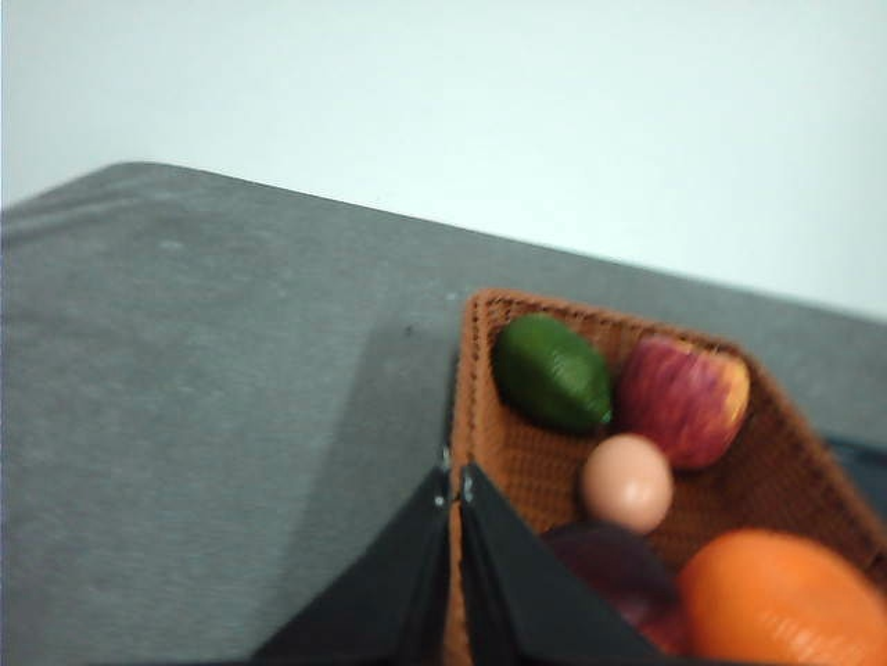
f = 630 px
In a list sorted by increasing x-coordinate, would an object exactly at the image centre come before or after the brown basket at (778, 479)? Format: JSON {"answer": "before"}
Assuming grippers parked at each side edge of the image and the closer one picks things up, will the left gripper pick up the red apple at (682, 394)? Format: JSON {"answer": "no"}
